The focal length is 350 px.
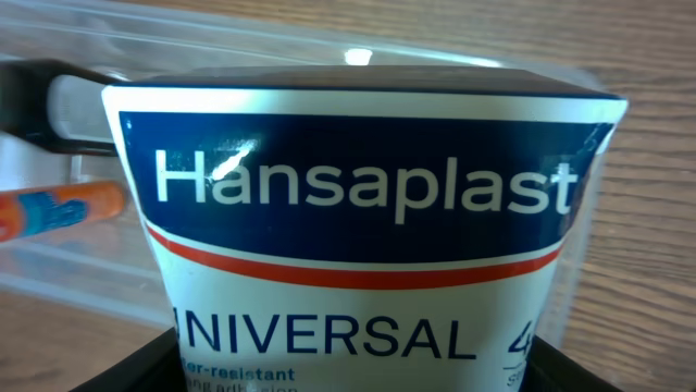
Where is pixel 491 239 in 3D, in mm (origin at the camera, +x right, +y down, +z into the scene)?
(22, 7, 54)

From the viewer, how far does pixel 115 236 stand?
0.27 metres

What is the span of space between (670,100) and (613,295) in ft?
0.41

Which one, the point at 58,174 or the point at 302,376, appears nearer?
the point at 302,376

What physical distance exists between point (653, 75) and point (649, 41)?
0.02m

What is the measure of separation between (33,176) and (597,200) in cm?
40.7

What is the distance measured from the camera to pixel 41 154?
27.1cm

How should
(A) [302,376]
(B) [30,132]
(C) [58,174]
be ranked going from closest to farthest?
(A) [302,376] → (B) [30,132] → (C) [58,174]

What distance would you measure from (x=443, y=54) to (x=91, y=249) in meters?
0.29

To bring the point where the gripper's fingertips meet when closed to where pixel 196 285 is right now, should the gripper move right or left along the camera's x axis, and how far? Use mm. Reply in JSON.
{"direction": "left", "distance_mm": 24}

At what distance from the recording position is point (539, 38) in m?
0.22

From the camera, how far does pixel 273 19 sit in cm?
23.8

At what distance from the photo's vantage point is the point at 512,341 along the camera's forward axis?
6.1cm

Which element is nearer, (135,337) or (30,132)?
(30,132)

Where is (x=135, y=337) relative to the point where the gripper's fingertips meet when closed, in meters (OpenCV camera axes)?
(-0.163, 0.076, 0.178)

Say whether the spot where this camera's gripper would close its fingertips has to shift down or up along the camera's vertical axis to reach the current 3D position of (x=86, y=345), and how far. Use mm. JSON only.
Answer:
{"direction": "down", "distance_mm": 86}

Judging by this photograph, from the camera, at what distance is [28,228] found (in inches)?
7.62

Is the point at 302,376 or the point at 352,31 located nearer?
the point at 302,376

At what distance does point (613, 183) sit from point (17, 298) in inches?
17.65

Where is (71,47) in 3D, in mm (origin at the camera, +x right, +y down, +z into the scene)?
(-204, -110, 260)

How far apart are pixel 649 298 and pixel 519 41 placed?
0.597 ft

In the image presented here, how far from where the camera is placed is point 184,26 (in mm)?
247

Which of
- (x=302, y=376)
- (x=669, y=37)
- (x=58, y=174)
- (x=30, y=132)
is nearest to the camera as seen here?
(x=302, y=376)

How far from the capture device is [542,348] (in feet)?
0.22

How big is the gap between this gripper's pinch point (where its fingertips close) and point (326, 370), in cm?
3.5

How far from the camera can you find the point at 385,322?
58mm

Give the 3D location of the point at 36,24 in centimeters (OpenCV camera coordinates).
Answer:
(-23.1, -12.7, 26.3)
